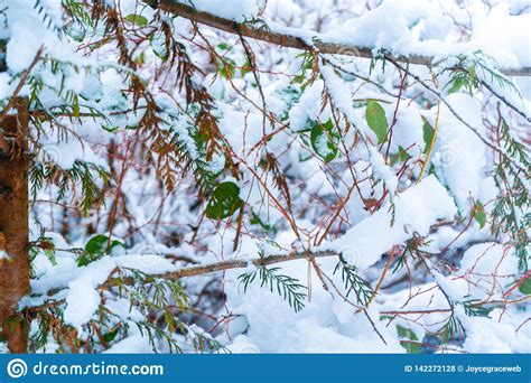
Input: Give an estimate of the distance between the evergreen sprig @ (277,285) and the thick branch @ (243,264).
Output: 5.9 cm
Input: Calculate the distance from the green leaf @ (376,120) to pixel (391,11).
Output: 20.3 cm
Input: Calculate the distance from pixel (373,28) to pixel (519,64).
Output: 24.5 cm
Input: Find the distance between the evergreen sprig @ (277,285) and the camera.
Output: 118.1 cm
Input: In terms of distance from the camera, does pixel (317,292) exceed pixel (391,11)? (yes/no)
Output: Yes
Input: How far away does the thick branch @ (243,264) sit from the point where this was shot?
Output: 115.7 cm
